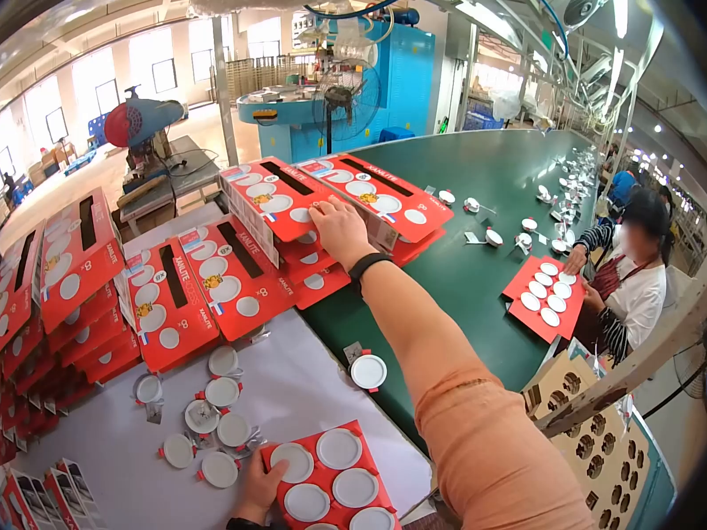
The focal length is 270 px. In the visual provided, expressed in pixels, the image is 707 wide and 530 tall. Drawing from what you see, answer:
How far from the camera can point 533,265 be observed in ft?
2.765

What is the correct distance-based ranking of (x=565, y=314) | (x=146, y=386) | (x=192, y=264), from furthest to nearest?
1. (x=565, y=314)
2. (x=192, y=264)
3. (x=146, y=386)

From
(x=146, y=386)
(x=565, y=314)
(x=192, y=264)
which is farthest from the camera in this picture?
(x=565, y=314)

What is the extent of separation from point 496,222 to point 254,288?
1049 mm

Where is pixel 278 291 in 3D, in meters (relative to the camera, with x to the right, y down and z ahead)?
(-0.157, 0.055, 0.556)

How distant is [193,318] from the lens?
48.4cm

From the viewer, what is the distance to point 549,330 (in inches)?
24.24

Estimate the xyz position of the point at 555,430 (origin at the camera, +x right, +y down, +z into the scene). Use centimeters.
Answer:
(33.2, 25.6, 28.0)

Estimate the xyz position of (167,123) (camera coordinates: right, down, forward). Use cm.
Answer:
(-95.3, -76.7, 103.8)

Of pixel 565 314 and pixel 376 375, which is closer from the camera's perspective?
pixel 376 375

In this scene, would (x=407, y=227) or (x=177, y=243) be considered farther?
(x=177, y=243)

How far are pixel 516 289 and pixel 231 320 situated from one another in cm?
79.1

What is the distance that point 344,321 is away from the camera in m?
0.631

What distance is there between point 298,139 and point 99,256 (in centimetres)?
227.9

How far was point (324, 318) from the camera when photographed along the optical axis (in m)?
0.637

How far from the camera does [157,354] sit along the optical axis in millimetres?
419

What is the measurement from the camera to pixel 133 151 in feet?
3.500

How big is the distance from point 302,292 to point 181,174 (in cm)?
111.9

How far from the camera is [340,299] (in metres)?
0.651

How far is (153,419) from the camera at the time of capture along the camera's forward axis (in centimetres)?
40.5

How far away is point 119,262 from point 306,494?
0.454 meters

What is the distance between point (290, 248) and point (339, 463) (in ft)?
1.398

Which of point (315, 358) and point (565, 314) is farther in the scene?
point (565, 314)
